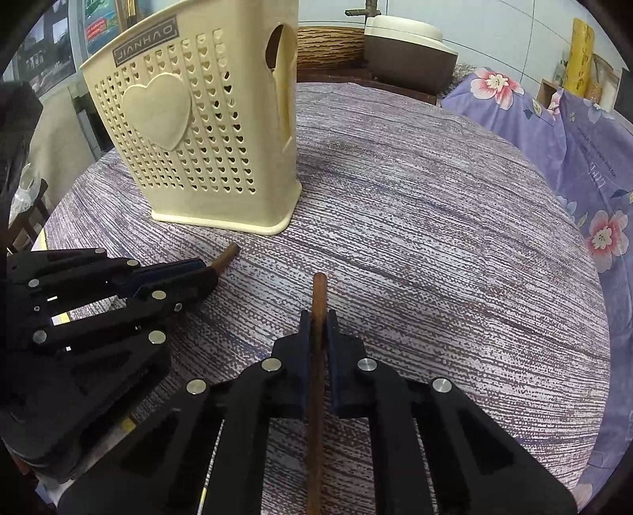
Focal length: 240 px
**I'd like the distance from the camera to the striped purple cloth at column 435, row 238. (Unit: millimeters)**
163 mm from the camera.

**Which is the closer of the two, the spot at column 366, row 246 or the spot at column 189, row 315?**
The nearer one is the spot at column 189, row 315.

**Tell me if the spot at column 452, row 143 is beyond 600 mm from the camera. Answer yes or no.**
No.

